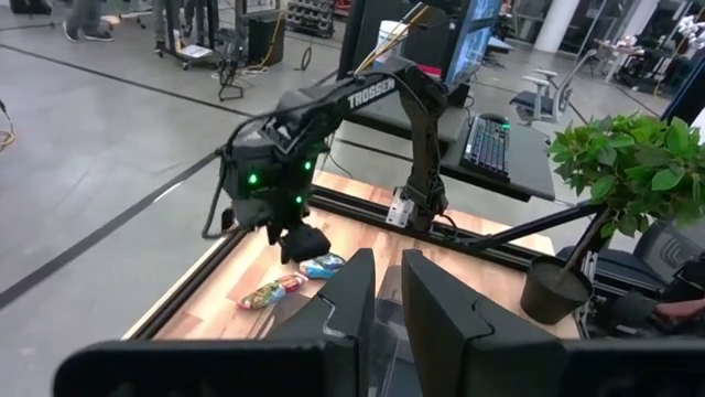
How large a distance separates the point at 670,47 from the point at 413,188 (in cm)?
465.4

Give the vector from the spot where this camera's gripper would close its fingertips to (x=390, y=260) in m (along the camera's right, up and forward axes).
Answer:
(0.063, -0.103, 0.635)

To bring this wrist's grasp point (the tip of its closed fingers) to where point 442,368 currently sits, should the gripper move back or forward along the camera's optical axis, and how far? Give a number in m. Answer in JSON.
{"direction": "back", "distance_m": 0.038}

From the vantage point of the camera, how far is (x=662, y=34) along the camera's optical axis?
3766 millimetres

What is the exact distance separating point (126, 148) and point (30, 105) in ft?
3.157

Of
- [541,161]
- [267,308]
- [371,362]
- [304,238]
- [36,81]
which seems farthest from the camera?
[36,81]

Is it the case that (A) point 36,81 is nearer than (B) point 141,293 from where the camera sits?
No

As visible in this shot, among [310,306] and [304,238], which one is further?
[304,238]

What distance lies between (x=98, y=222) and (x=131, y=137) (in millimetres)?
891

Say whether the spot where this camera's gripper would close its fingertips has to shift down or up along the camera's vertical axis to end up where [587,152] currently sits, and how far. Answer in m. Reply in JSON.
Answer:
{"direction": "up", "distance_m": 0.092}

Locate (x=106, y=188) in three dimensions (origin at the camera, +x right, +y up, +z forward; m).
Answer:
(-1.441, 0.082, 2.043)

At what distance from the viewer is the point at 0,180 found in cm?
196.5

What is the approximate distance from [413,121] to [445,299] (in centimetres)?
61.2

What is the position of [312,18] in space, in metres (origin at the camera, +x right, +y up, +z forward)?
(-0.527, 2.236, 4.319)

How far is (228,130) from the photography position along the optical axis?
8.970 ft

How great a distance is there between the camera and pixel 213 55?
375.2cm

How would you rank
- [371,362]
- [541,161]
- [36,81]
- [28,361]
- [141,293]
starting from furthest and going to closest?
1. [36,81]
2. [141,293]
3. [28,361]
4. [541,161]
5. [371,362]

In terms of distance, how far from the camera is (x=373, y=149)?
9.104 feet

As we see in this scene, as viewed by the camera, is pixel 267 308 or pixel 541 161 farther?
pixel 541 161

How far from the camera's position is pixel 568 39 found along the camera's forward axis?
14.272ft

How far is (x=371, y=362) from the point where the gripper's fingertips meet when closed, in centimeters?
49.6

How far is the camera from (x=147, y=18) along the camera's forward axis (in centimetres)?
433.7

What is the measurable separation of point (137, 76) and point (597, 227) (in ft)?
12.380

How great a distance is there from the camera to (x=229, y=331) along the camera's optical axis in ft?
1.866

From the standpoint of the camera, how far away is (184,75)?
343.3 cm

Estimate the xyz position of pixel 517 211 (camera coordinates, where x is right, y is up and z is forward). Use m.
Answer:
(1.006, -0.055, 2.214)

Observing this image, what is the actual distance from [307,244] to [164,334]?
28.1 cm
